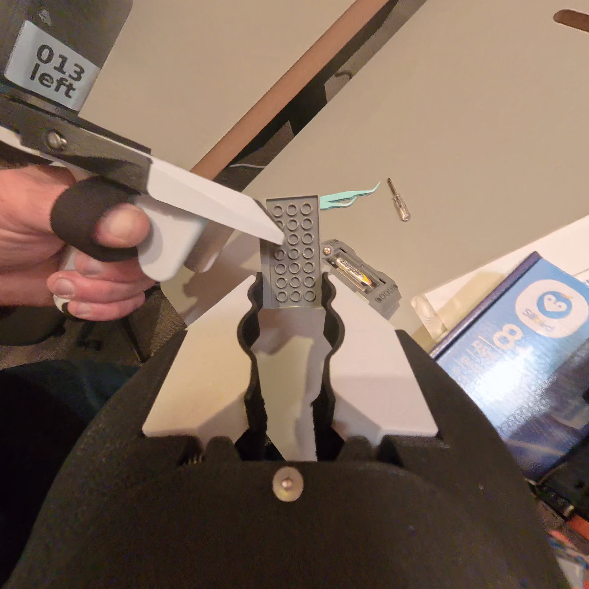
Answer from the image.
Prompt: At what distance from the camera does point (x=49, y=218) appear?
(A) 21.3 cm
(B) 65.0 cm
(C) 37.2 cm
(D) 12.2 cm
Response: D

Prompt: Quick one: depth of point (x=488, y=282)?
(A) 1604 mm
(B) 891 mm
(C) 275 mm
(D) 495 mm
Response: C

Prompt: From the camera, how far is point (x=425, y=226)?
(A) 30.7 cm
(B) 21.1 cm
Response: A

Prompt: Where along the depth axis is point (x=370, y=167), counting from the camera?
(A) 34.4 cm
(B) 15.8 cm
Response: A

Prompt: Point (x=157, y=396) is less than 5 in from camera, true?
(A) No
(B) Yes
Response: B

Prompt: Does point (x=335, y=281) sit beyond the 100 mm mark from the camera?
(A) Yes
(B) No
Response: A

